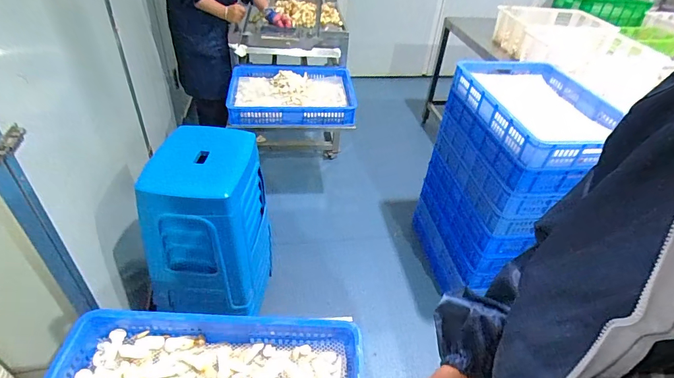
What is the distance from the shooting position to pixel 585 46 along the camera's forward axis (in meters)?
1.858

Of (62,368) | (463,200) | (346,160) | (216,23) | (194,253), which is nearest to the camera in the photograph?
(62,368)

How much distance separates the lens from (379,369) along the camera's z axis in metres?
1.385

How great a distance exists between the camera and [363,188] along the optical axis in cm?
234.5

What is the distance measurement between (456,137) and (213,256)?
1.032 m

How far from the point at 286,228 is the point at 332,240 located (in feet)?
0.833

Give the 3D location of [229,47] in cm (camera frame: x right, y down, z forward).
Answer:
(-50.8, -67.1, 177.4)

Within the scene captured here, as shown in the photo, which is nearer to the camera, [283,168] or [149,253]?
[149,253]

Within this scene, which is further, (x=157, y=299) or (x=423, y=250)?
(x=423, y=250)

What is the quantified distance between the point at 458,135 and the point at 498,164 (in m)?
0.293

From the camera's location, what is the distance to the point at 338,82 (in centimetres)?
197.2

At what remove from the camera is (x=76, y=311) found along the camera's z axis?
2.849 ft

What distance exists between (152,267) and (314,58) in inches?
50.42

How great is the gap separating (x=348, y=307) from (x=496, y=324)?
4.513 feet

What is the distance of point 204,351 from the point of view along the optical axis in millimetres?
810

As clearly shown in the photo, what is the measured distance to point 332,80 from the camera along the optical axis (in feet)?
6.489

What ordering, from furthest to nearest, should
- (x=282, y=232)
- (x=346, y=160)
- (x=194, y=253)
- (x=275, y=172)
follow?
(x=346, y=160), (x=275, y=172), (x=282, y=232), (x=194, y=253)

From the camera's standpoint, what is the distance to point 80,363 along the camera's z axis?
763 millimetres

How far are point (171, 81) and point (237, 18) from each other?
1.756 ft

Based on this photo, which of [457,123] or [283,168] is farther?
[283,168]

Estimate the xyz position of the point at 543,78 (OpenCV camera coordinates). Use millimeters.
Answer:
(840, -450, 1525)

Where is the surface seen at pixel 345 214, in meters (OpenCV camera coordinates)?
(0.051, 0.146, 2.156)

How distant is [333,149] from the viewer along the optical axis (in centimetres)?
232.6
